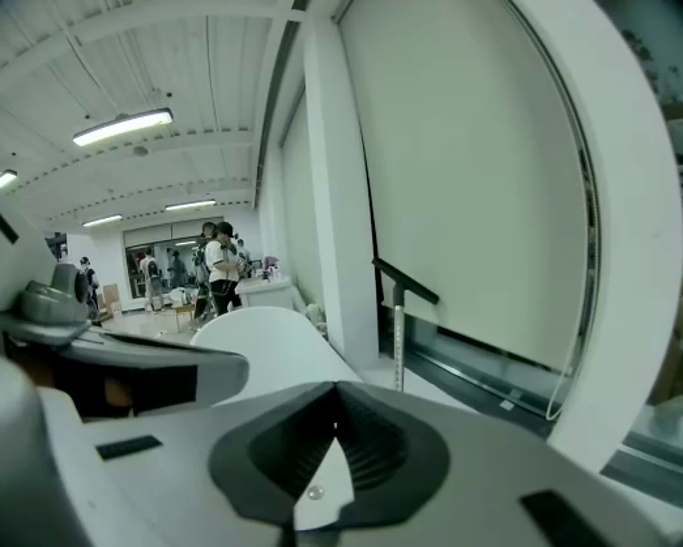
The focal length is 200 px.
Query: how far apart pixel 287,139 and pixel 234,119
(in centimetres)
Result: 86.7
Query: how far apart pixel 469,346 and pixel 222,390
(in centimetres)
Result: 107.4
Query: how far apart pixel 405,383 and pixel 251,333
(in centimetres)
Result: 94.4
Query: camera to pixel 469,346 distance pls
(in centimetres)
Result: 84.4
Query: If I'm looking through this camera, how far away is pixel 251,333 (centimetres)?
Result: 115.3
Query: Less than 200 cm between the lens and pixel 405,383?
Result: Yes.
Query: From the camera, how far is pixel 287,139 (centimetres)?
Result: 206.6
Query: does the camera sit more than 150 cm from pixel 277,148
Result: Yes.
